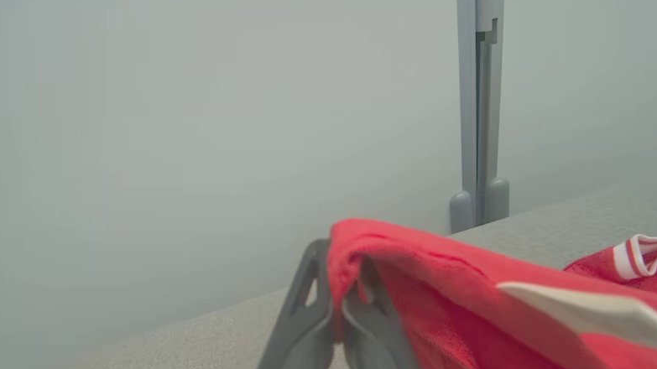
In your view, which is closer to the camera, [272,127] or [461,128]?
[272,127]

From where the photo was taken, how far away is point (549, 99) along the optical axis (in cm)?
66.8

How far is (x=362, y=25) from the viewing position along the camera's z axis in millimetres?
551

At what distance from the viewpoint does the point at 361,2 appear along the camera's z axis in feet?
1.771

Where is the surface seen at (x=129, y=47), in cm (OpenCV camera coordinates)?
(-22.9, -15.8, 49.8)

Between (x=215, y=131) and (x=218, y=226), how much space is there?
0.144 metres

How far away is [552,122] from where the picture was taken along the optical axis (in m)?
0.689

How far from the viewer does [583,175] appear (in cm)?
75.4

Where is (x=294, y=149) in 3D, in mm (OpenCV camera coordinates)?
(-48, -48, 595)

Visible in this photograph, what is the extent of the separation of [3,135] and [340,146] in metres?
0.416

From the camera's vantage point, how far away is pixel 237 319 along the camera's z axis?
36.5cm

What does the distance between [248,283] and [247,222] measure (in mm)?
111

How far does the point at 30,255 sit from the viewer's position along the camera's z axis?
561 mm

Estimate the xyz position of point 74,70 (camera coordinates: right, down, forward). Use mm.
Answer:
(-292, -130, 493)

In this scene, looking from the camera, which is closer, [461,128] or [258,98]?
[258,98]

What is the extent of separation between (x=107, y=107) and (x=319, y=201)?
305 mm

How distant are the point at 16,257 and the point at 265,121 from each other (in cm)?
38.4

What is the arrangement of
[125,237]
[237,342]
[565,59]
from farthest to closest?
[565,59] > [125,237] > [237,342]

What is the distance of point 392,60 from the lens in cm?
57.9

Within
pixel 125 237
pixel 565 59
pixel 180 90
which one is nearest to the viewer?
pixel 180 90

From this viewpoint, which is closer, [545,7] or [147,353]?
[147,353]

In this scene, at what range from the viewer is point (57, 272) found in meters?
0.580

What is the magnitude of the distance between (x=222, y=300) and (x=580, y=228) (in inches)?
20.45
